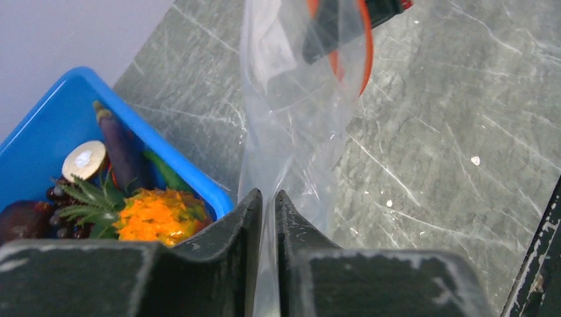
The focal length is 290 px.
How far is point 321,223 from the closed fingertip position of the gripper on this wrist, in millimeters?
218

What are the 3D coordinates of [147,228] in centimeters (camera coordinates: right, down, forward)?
(-14.6, 7.5, 31.2)

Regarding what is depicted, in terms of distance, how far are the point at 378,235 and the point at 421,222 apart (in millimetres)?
49

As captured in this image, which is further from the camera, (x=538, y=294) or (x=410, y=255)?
(x=538, y=294)

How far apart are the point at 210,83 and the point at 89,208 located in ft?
0.878

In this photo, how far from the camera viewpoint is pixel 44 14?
0.456 metres

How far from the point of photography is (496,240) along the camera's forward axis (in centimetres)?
29.0

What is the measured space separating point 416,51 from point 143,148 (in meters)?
0.438

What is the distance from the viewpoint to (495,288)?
0.910ft

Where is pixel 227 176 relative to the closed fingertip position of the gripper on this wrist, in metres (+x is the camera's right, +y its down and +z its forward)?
(-0.071, 0.006, 0.272)

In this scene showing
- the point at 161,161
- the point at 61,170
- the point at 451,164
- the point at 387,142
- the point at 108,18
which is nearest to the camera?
the point at 451,164

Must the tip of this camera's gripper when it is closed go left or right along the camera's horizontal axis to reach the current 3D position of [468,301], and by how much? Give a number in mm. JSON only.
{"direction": "right", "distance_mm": 26}

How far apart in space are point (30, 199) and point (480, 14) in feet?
2.385

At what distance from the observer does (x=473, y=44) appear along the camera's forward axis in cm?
36.6

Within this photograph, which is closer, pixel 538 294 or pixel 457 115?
pixel 538 294

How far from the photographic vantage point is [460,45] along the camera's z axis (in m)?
0.372

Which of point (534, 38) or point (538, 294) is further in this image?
point (534, 38)

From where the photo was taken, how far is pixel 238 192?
0.390m

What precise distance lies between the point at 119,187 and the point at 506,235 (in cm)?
48.5

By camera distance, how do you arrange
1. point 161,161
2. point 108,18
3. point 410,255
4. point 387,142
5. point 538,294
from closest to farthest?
1. point 410,255
2. point 538,294
3. point 387,142
4. point 161,161
5. point 108,18

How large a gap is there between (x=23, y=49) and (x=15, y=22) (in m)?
0.039

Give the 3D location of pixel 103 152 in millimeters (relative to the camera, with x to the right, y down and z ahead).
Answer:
(-283, -13, 454)

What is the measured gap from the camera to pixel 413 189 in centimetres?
33.2

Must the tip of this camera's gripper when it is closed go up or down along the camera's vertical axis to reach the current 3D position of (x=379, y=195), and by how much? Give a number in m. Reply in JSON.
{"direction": "down", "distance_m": 0.024}

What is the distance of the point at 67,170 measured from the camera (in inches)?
17.87

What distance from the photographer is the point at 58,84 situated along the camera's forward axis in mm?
421

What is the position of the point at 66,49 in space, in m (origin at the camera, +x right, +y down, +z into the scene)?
(-0.377, -0.196, 0.499)
